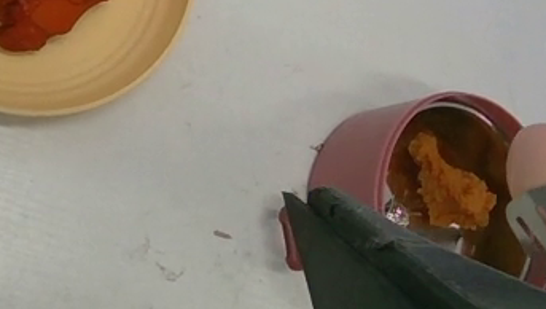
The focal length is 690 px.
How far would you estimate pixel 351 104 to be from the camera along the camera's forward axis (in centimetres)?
49.2

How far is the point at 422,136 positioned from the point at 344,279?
0.375m

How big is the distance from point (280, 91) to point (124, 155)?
0.392ft

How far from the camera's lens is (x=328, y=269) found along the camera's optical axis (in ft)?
0.451

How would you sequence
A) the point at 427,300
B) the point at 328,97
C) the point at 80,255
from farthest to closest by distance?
the point at 328,97, the point at 80,255, the point at 427,300

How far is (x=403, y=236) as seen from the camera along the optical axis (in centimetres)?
11.7

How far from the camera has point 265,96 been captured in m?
0.453

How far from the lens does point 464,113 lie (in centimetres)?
47.6

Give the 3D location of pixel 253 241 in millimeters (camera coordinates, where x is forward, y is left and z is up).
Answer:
(436, 14, -53)

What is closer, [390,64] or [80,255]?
[80,255]

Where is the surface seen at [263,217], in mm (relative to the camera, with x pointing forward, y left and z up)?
(442, 8, -39)

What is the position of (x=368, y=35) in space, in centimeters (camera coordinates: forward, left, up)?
(50.8, -6.5, 8.4)

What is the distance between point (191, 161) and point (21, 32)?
0.131 meters

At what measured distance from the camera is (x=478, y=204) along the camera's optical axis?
484 mm

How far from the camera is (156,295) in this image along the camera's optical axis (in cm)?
39.6

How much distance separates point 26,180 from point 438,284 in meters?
0.305

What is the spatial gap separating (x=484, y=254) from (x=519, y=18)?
20.5cm

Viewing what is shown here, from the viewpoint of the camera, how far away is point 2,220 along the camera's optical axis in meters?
0.350

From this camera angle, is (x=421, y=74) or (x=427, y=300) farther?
(x=421, y=74)

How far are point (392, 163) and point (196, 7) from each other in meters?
0.170

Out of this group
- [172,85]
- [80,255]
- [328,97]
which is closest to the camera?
[80,255]

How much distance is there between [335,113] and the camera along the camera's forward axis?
48.3 cm
